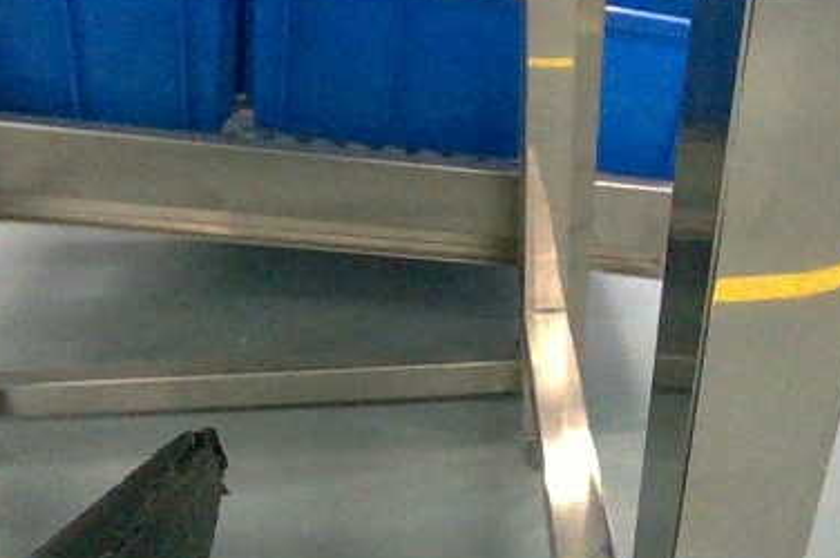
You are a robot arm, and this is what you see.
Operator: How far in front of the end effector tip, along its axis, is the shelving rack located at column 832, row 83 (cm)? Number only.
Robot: 9.5
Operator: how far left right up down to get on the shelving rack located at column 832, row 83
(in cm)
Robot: right by 5.7, up by 1.1
